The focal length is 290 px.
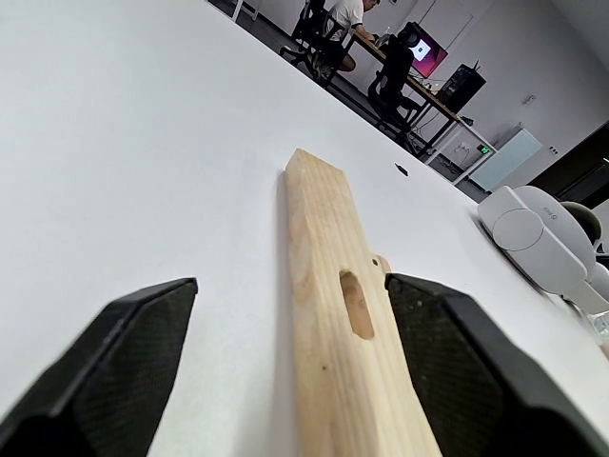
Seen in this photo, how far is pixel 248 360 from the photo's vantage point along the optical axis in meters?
0.112

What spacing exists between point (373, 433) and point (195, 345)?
0.224ft

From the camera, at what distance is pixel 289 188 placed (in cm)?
19.1

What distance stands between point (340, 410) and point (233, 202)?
11.8 cm

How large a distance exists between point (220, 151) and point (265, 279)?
9.5cm

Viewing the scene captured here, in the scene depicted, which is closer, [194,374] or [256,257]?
[194,374]

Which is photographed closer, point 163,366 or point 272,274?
point 163,366

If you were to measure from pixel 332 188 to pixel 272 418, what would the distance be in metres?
0.135

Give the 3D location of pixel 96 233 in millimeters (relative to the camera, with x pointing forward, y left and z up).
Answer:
(110, 77, 8)

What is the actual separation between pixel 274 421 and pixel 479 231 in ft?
1.331

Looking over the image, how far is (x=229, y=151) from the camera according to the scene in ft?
0.621

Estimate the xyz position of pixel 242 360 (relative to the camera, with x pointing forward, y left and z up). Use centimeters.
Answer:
(11.1, 2.2, -4.1)

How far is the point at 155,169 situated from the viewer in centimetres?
14.5

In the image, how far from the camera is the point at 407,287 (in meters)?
0.084

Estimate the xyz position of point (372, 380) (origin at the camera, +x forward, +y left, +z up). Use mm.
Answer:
(108, -27, -47)

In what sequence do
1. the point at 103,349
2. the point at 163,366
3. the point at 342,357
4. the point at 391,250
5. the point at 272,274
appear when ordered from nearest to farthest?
the point at 103,349
the point at 163,366
the point at 342,357
the point at 272,274
the point at 391,250

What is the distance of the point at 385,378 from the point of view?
11.1 centimetres

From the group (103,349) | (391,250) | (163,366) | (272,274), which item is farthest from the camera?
(391,250)

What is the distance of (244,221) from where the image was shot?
0.158 metres

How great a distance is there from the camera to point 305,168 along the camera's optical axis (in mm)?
184

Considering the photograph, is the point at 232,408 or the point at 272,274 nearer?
the point at 232,408

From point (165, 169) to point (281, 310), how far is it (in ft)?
0.306

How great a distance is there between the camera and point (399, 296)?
8.9 cm
